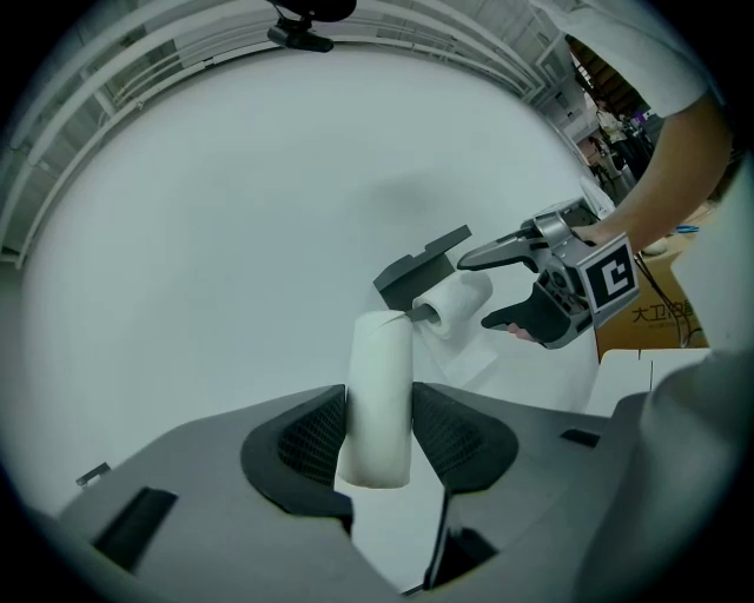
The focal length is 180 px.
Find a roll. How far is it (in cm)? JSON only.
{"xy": [456, 298], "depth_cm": 24.8}
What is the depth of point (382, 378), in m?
0.095
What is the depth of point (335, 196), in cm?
32.0
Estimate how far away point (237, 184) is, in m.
0.275
